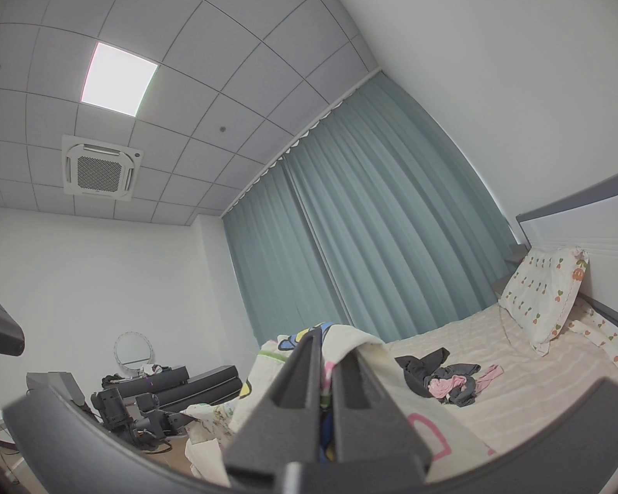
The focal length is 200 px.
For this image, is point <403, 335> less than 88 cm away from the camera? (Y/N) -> N
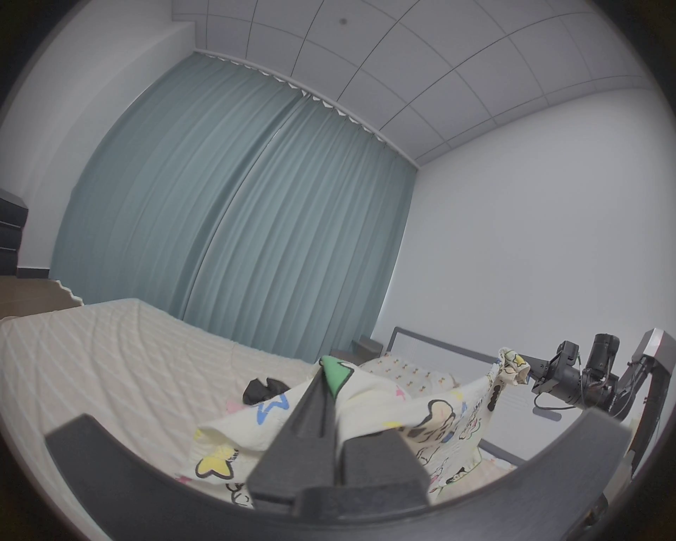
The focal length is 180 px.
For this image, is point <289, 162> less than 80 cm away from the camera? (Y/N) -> N
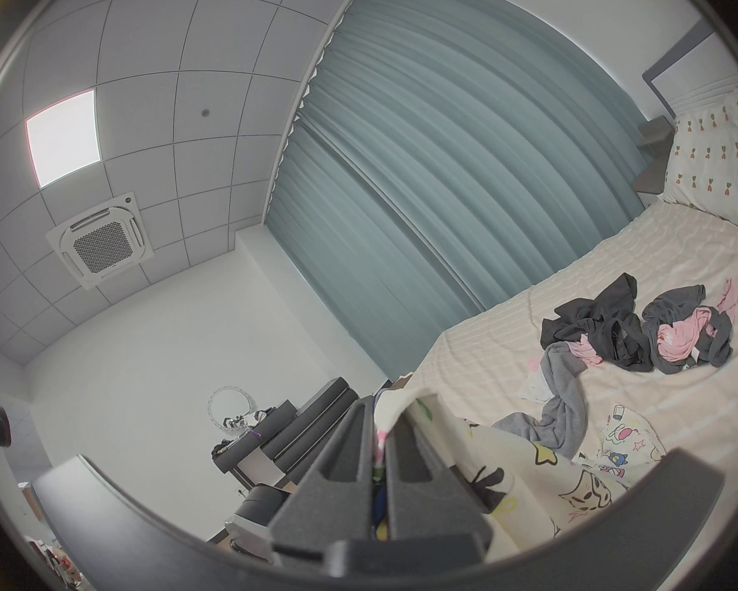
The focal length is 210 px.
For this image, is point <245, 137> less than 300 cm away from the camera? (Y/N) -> Y
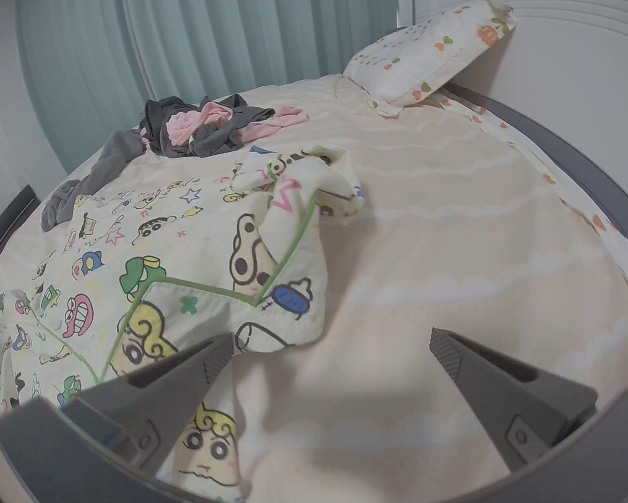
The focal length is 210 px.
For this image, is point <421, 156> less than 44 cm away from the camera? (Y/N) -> Y
